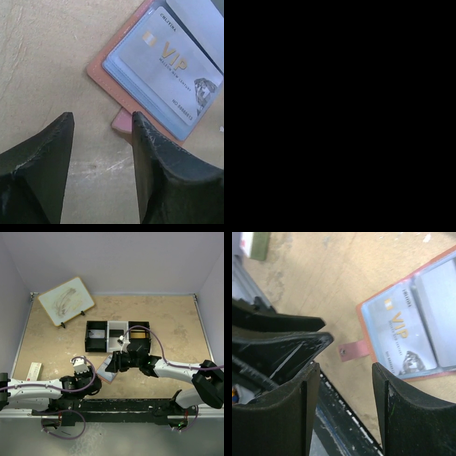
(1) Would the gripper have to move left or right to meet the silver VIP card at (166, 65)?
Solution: right
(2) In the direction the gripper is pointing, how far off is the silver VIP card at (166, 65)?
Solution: 0.061 m
